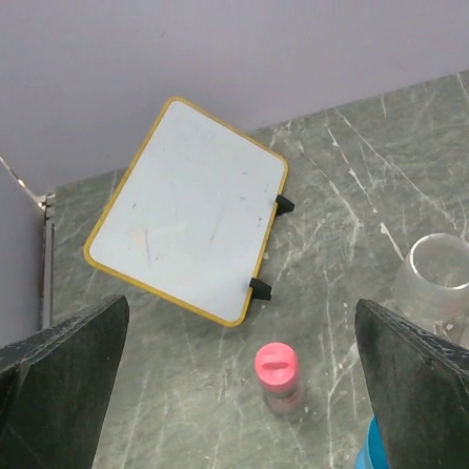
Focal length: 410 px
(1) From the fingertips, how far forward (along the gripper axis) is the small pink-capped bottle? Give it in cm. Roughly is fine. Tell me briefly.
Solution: About 9 cm, forward only.
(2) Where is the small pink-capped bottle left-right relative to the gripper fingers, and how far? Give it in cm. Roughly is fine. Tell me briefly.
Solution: Estimate: 3 cm to the right.
